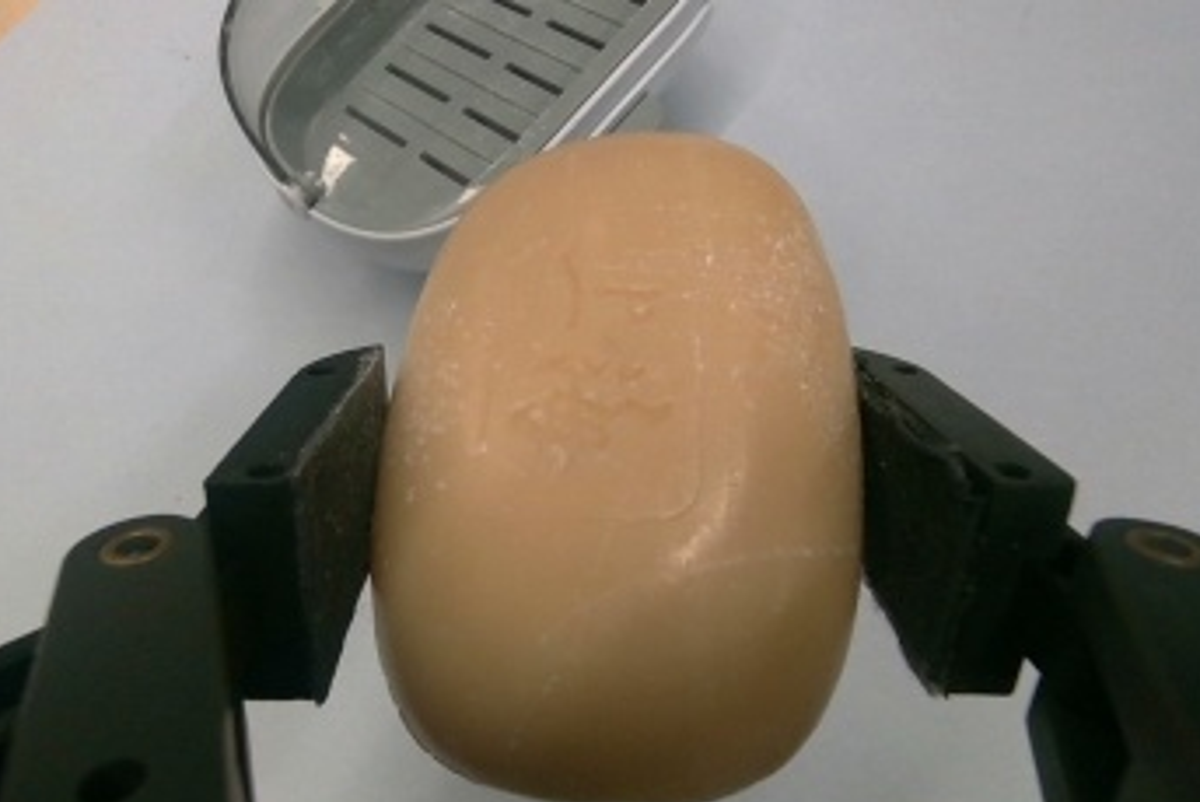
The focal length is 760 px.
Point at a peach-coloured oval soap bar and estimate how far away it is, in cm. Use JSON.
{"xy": [613, 569], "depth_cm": 7.3}
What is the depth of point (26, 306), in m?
0.228
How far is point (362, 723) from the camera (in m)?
0.199
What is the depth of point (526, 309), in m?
0.086
